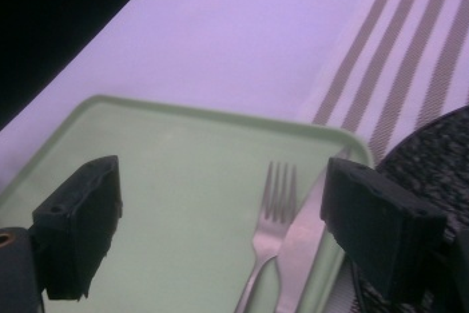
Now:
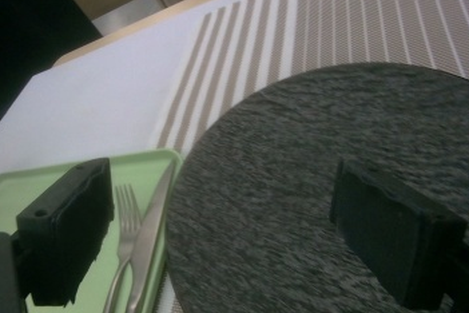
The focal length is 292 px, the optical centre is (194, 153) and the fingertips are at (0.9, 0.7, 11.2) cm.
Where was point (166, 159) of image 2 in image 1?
[335, 143]
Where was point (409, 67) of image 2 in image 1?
out of view
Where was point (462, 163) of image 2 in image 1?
out of view
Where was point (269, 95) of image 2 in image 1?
out of view
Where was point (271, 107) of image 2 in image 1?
out of view
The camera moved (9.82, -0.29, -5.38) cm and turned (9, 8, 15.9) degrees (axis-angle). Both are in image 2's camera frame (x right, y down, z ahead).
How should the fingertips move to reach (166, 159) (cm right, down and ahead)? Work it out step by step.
Match in image 1: (335, 143)
Lens distortion: small
Without the rotation = (335, 143) rotated by (-9, -8, -15.9) degrees = (286, 157)
Disparity in x = 286 - 166 = 120 px
Pixels from centre = 286 - 194 = 92 px
Depth = (focal length * move right - pixels from centre * move ahead) / disparity = (292 * 9.82 - 92 * (-5.38)) / 120 = (2867.44 - (-494.96)) / 120 = 3362.4 / 120 = 28.0 cm
Right of the camera = (x - centre x) * depth / focal length = (166 - 194) * 28.0 / 292 = -2.7 cm
Down from the camera = (y - centre y) * depth / focal length = (159 - 153) * 28.0 / 292 = 0.6 cm
From the fingertips = (right, down, depth) - fingertips = (-2.7, 0.6, 28.0) - (0.9, 0.7, 11.2) = (-3.6, -0.1, 16.8) cm
Between the fingers? no
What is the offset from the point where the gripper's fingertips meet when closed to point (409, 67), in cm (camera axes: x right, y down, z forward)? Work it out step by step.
Match in image 1: out of view, so can't triangulate
Depth by eye ≈ 18.3 cm
Right of the camera ≈ 13.7 cm
Down from the camera ≈ -5.5 cm
From the fingertips = (right, down, depth) - fingertips = (13.7, -5.5, 18.3) - (0.9, 0.7, 11.2) = (12.8, -6.2, 7.1) cm
Between the fingers? no
